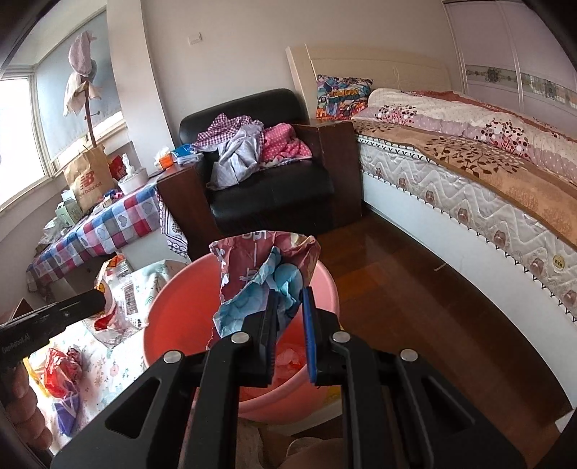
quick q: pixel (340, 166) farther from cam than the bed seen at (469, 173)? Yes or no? Yes
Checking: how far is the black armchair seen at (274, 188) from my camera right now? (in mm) 973
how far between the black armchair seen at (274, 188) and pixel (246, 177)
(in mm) 151
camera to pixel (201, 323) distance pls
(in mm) 287
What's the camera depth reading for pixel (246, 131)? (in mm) 1064
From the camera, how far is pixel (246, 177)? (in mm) 1006
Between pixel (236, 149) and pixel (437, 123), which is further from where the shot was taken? pixel (236, 149)
